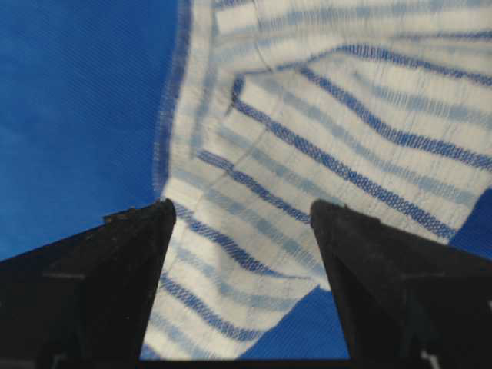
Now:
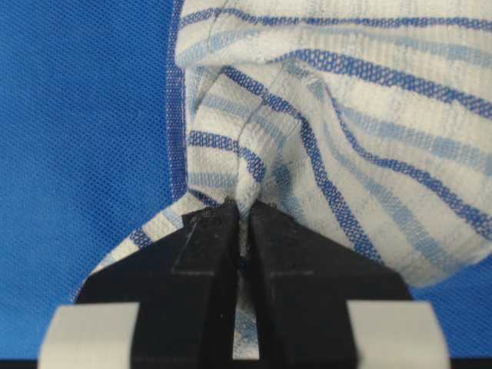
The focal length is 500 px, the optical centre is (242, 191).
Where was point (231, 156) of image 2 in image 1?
[256, 164]
